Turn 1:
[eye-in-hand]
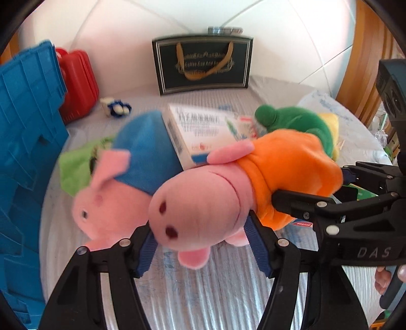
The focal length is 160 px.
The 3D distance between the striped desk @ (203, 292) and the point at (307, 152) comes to 0.188 metres.
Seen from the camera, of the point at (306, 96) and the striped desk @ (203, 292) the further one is the point at (306, 96).
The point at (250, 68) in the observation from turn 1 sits 0.477 metres from the camera.
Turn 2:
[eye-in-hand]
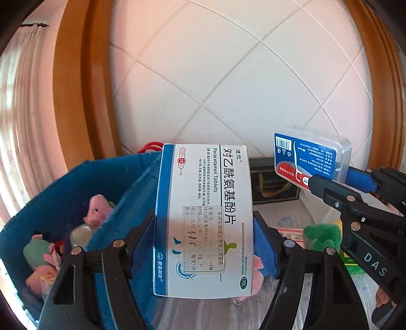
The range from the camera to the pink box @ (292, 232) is 0.393 metres.
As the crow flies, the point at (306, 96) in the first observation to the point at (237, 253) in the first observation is 0.565 metres.
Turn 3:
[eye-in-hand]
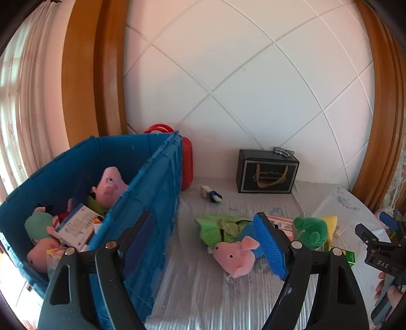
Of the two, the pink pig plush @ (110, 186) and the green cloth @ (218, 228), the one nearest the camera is the pink pig plush.
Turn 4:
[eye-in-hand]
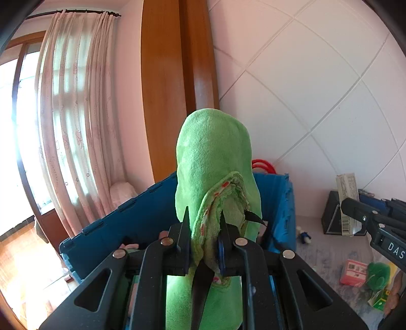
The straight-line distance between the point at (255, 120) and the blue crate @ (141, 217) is 0.600 metres.
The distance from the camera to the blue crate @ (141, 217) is 0.407 metres.
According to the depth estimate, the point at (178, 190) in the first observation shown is 0.091 metres from the camera.
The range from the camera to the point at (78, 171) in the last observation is 0.928 metres.
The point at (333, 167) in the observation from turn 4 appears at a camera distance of 0.514 metres.
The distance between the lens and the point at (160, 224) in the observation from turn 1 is 0.086 metres.
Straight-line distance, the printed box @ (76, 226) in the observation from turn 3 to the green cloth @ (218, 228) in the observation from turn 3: 0.380 metres.
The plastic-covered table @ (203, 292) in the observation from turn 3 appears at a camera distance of 0.314 metres.
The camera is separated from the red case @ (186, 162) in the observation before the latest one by 0.654 metres.
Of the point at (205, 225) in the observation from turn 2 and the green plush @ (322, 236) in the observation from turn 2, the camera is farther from the green plush @ (322, 236) in the observation from turn 2.
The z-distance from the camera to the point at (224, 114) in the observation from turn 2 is 0.635 metres.
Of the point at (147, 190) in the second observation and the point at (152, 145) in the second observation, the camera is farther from the point at (152, 145) in the second observation.
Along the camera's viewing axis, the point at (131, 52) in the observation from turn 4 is 0.903 metres out.
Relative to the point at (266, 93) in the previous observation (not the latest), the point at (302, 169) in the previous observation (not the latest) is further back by 0.145 metres.
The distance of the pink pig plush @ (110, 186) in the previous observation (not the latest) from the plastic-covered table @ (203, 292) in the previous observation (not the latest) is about 0.376 metres.
